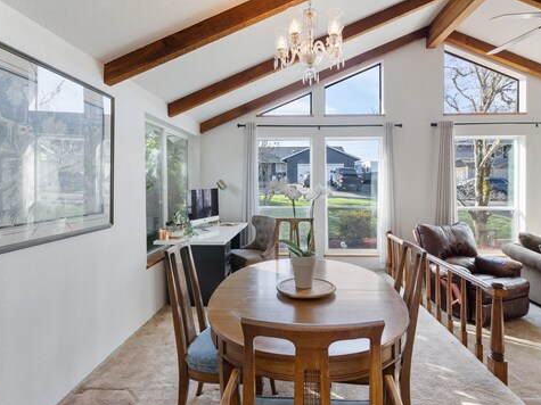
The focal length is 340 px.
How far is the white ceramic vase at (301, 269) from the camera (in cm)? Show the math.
Opposite edges: (303, 255), (303, 289)
Physical size ≈ 18.6 cm
Apparent size = 289 - 255 = 34 px
Distance from the camera = focal length * physical size / apparent size = 340 * 18.6 / 34 = 186.0 cm
